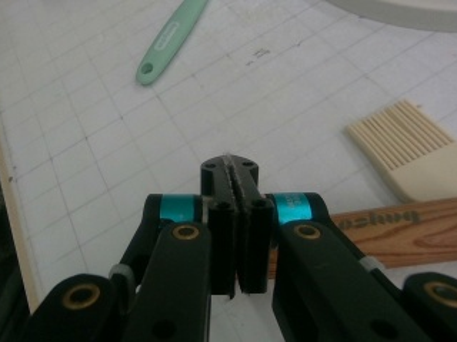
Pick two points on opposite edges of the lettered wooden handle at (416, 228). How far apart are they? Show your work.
Real span: about 1.9 cm
Endpoints: (413, 204), (421, 262)
Span in the image = sqrt((421 - 413)^2 + (262 - 204)^2) = 59 px
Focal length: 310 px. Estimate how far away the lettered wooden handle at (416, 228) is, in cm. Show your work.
Depth = focal length * real span / span in the image = 310 * 1.9 / 59 = 10.0 cm
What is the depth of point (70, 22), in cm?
23.3
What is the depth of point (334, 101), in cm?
15.4
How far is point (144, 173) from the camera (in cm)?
16.1
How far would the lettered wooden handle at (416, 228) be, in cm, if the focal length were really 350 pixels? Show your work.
Depth = focal length * real span / span in the image = 350 * 1.9 / 59 = 11.3 cm
